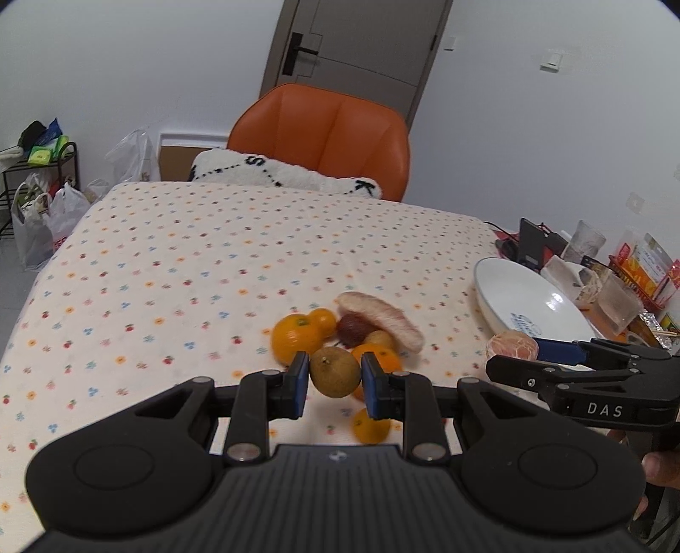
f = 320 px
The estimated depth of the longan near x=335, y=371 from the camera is 14.4 centimeters.
